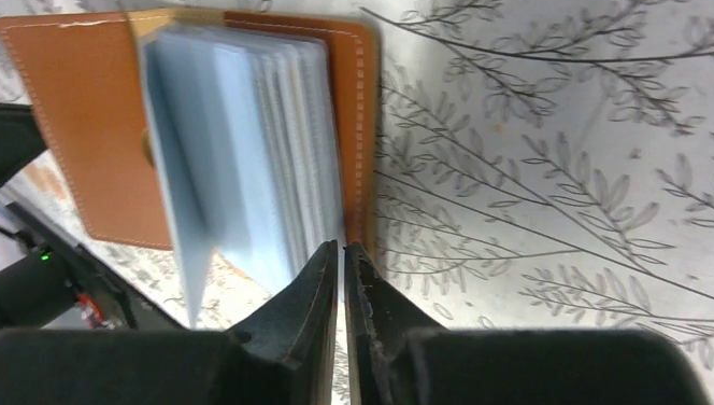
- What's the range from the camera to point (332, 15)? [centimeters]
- 12.5 cm or so.
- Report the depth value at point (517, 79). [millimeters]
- That's 105 mm.
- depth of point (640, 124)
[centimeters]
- The depth is 9.5 cm.
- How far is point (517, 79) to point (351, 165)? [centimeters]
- roughly 5.6 cm
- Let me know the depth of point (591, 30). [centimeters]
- Maybe 9.2 cm.
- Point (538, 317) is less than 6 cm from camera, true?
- Nope
